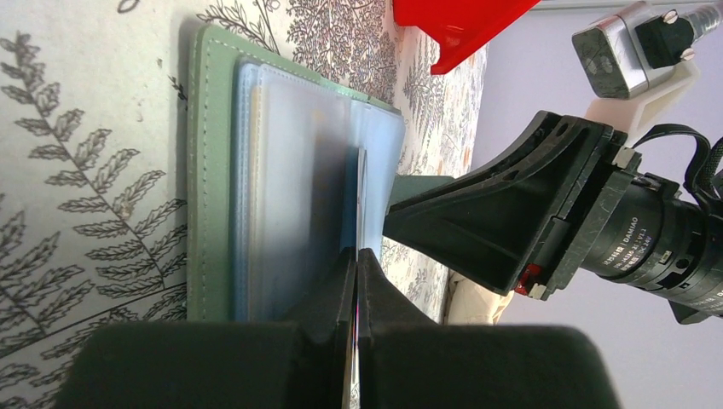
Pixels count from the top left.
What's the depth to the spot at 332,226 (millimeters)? 155 mm.
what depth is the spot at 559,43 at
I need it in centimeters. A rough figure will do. 75 cm.
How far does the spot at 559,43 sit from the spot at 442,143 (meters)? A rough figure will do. 0.55 m.
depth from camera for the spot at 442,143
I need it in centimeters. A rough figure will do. 40 cm.
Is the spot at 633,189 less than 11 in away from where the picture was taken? Yes.
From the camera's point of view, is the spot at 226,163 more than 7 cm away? Yes.
